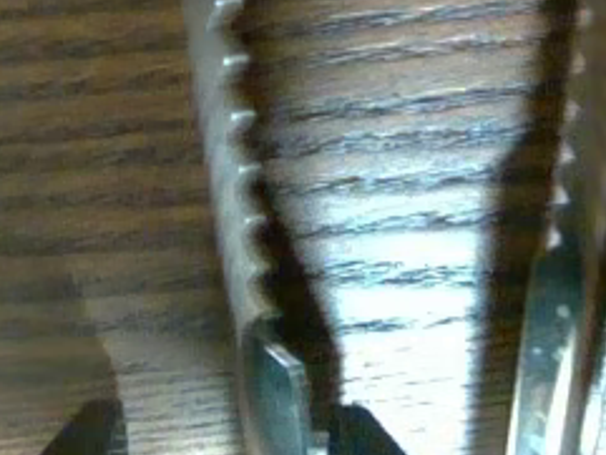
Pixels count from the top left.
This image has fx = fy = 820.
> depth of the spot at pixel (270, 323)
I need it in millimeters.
98
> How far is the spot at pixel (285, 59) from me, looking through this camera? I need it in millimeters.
85
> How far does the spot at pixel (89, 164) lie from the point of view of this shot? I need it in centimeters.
9
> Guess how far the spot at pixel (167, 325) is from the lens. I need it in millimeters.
96
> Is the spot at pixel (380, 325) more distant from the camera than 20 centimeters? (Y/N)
N
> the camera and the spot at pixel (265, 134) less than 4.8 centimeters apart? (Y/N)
N
